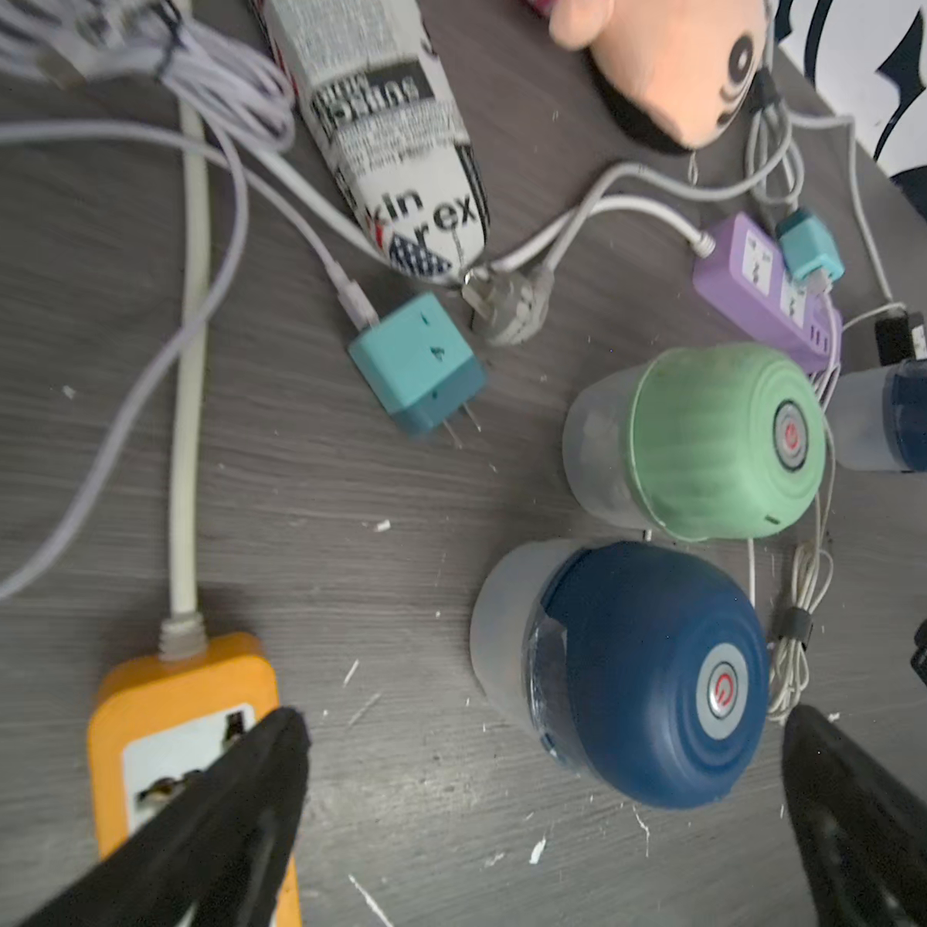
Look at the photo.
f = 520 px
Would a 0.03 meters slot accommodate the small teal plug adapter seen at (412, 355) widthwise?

no

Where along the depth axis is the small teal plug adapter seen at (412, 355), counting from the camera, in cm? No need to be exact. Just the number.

21

